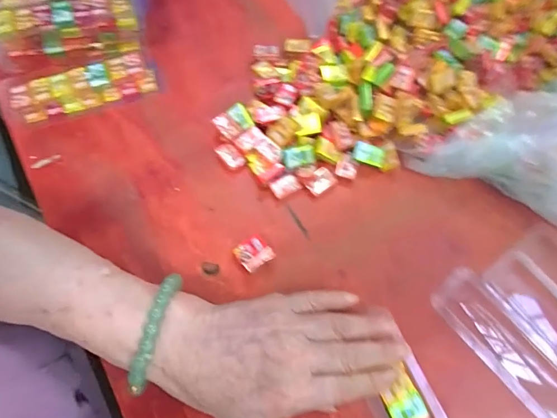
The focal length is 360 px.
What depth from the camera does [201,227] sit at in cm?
30.0

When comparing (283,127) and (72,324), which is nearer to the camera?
(72,324)

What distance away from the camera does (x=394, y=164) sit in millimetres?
320

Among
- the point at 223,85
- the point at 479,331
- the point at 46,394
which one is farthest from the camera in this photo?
the point at 223,85

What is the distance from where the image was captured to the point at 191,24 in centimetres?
38.3

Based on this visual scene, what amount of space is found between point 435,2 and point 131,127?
33.2 cm

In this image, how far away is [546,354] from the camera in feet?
0.87

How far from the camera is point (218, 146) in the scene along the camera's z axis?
0.32m

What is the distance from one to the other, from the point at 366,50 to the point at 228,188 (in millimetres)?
192

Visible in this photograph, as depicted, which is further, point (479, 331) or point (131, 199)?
point (131, 199)

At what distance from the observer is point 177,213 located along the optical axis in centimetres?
30.3

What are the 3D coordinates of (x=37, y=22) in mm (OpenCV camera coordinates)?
(-215, -167, 318)

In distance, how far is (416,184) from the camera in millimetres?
320

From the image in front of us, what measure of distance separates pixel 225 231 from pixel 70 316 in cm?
12.6

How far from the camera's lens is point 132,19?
333 mm

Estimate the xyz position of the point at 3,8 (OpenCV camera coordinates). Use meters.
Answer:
(-0.250, -0.182, 0.324)

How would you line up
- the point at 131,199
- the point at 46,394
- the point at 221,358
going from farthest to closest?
the point at 131,199 → the point at 46,394 → the point at 221,358

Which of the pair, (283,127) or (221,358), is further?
(283,127)

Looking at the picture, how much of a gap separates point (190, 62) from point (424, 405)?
0.37 m

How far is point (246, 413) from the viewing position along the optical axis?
8.58 inches

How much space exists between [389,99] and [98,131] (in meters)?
0.27

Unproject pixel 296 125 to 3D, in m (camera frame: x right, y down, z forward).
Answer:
(0.016, -0.073, 0.313)

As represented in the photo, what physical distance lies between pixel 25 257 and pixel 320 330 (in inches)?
7.90
